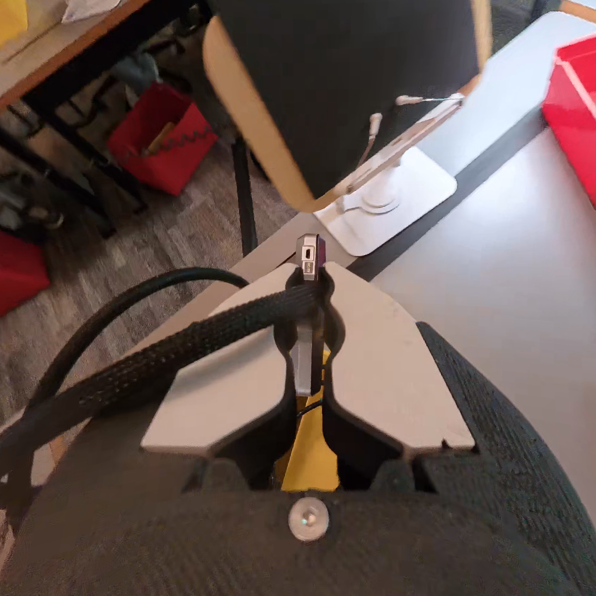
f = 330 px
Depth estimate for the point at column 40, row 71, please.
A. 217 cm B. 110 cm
B.
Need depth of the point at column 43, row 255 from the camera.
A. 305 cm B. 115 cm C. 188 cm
C.
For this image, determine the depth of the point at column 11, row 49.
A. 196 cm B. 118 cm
B.
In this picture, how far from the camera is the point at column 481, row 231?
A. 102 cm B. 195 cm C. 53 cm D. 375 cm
C.
